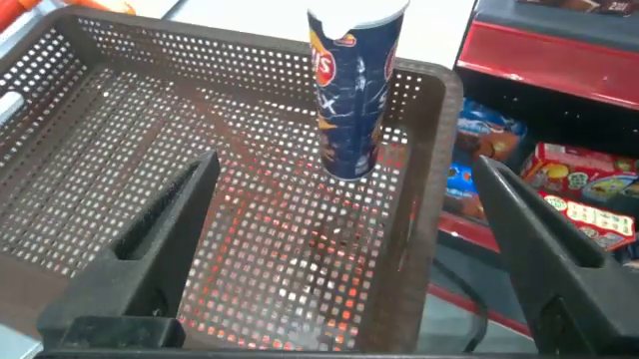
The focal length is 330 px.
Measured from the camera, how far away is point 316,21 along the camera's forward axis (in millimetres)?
195
